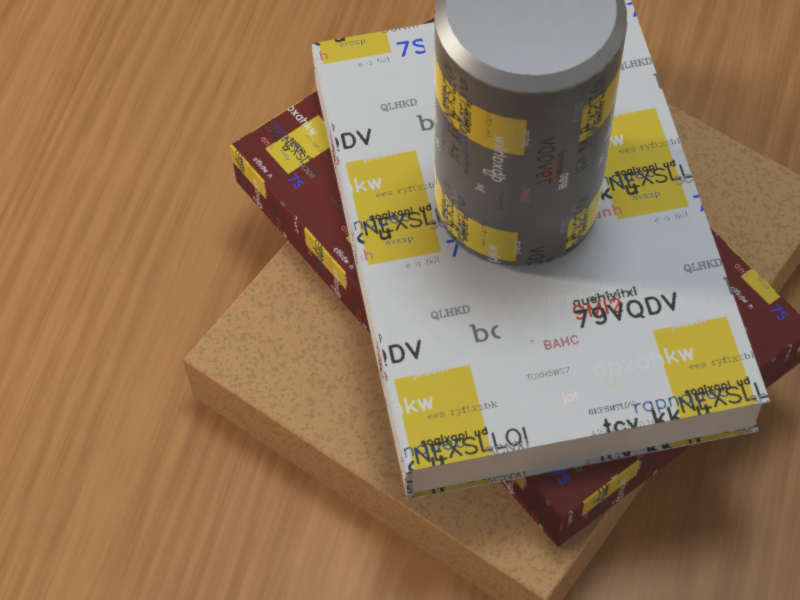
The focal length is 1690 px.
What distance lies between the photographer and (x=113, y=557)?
0.708 m

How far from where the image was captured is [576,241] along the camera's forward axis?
661mm

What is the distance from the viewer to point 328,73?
71.5 cm

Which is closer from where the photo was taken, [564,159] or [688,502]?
[564,159]

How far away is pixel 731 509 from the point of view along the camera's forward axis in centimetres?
71.3

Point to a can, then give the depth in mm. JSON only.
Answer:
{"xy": [523, 122], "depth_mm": 578}

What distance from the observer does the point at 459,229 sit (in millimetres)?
656

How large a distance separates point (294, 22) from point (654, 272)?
10.67 inches

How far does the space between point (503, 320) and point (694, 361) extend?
0.075 metres

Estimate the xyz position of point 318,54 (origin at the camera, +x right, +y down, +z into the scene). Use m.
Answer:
(-0.035, -0.105, 0.721)

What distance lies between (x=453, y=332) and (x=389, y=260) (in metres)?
0.041

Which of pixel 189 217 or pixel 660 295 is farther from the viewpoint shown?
pixel 189 217

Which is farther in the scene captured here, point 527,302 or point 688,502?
point 688,502

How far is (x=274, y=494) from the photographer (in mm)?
721

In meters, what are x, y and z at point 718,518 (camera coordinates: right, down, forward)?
(0.134, 0.092, 0.711)

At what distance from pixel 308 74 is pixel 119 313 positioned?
0.515ft

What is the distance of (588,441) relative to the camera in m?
0.639

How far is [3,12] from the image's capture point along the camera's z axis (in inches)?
33.63
